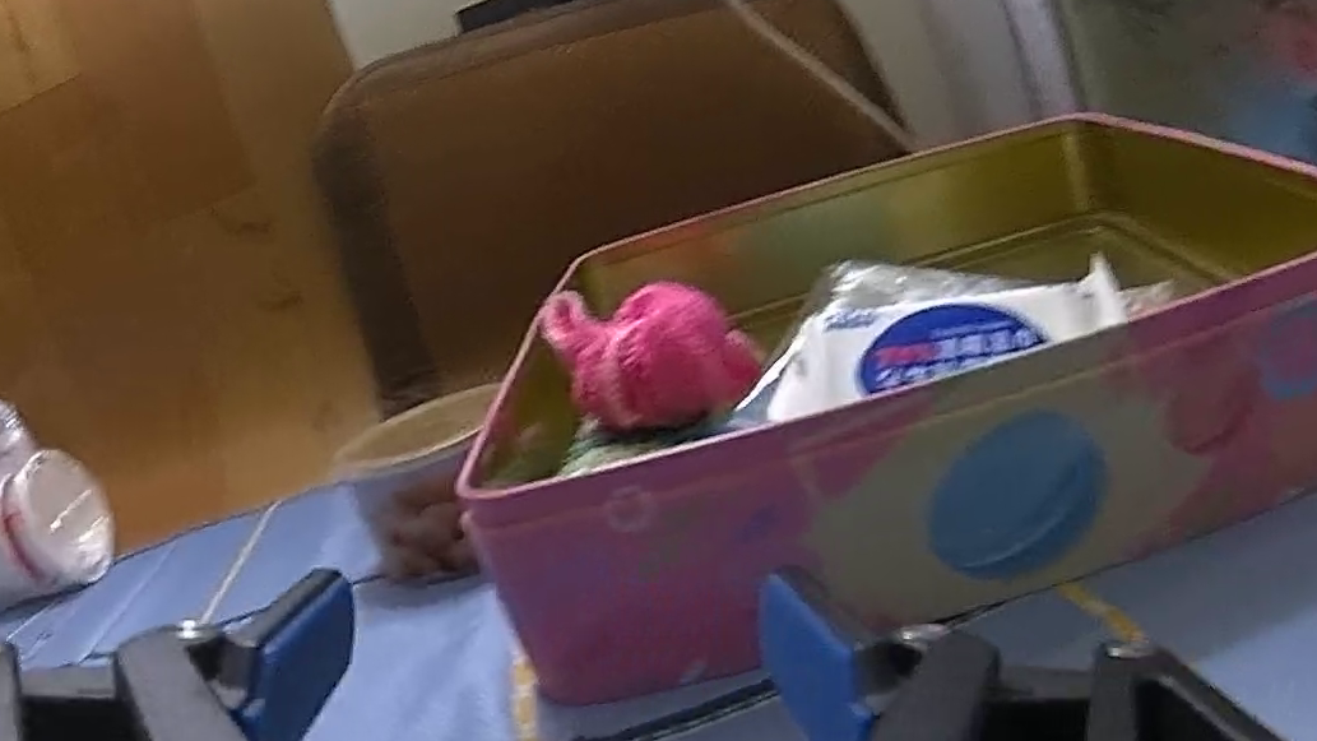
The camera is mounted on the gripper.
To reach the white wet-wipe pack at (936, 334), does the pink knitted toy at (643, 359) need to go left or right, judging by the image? Right
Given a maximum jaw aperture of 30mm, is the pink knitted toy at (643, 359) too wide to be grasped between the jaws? Yes
